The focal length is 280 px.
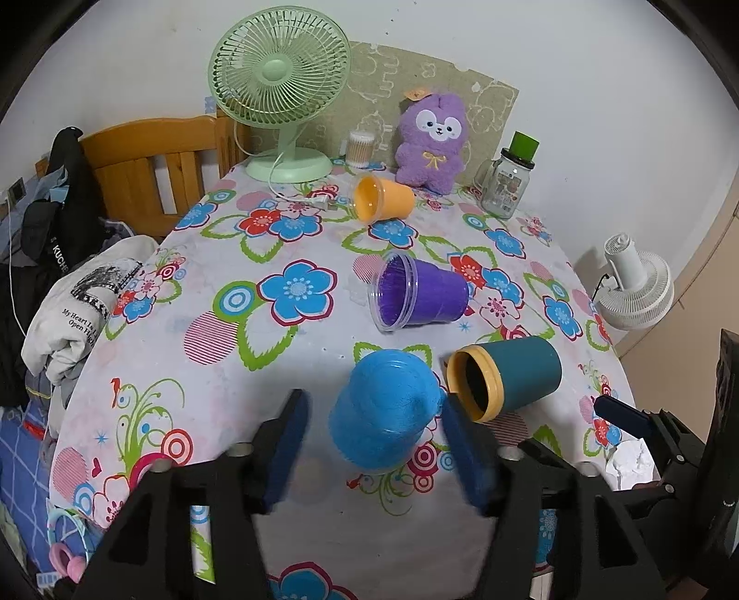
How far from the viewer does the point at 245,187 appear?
16.66 inches

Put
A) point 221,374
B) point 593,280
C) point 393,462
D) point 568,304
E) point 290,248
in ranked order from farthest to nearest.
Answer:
point 593,280, point 568,304, point 290,248, point 221,374, point 393,462

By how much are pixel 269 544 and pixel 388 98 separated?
70.7 centimetres

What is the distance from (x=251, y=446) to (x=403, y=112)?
643mm

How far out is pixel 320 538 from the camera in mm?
155

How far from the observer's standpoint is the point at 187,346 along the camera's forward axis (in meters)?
0.23

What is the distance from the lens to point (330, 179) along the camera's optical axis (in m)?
0.48

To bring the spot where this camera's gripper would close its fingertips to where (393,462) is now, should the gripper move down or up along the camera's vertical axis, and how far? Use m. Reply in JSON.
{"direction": "down", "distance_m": 0.065}

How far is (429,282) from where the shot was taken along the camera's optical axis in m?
0.24

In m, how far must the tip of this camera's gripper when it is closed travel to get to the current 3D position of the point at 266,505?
0.08

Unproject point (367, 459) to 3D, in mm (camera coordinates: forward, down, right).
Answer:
(176, 92, -3)

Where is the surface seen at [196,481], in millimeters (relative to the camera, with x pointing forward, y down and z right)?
(63, 47, -53)

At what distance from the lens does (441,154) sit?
0.46m

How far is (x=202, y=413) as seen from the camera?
19.4 centimetres

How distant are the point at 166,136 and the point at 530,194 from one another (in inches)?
36.67

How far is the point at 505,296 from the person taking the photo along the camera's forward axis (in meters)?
0.36

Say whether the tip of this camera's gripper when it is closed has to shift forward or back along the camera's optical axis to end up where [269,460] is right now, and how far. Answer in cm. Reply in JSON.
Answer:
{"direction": "back", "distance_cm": 6.1}

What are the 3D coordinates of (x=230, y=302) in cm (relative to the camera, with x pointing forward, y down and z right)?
(26.9, -2.1, -14.7)

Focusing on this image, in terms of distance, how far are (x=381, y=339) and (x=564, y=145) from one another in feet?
2.26

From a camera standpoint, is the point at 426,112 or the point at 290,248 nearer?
the point at 290,248

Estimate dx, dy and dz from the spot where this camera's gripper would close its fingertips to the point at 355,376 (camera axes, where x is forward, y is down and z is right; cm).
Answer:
(2.3, -0.5, -0.9)

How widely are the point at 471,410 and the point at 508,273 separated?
25.0cm

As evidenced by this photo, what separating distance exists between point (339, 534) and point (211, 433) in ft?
0.41

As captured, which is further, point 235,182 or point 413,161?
point 413,161

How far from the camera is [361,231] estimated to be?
386 mm

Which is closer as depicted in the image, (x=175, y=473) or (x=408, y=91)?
(x=175, y=473)

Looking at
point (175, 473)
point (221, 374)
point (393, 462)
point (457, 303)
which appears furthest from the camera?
point (457, 303)
